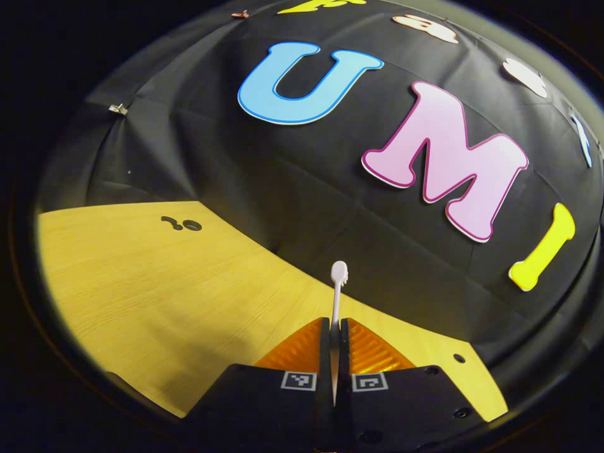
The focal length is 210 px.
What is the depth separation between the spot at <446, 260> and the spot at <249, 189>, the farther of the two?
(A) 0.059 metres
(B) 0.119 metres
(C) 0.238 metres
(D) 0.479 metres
(B)
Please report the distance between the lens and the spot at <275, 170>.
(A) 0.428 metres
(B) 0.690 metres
(A)
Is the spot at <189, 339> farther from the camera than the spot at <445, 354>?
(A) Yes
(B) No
(B)
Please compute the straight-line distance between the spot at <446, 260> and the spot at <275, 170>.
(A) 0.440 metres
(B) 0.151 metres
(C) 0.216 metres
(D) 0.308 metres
(A)
